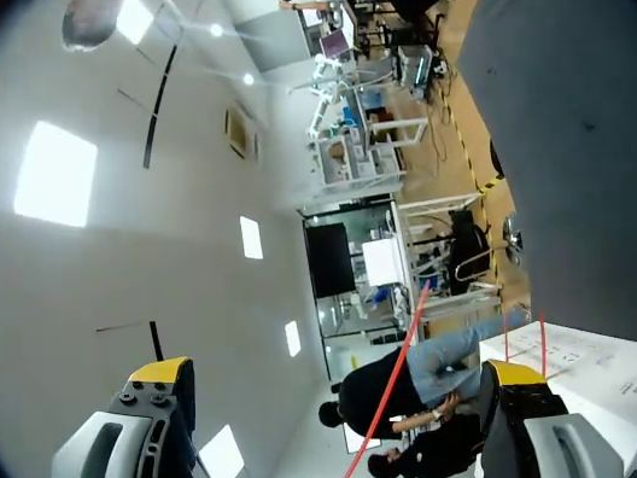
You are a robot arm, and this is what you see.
Q: Am I right that point <276, 385> is closer to the camera than point <466, 169>, or not? Answer yes or no.
A: No.
Q: Give the depth of point <231, 167> relative to the camera. Spell it out.
A: Three hundred forty-four centimetres.
Q: Not the pixel distance, the real one: how far is point <231, 167> from point <209, 360>? Spell it out.
A: Two hundred fifty-seven centimetres.
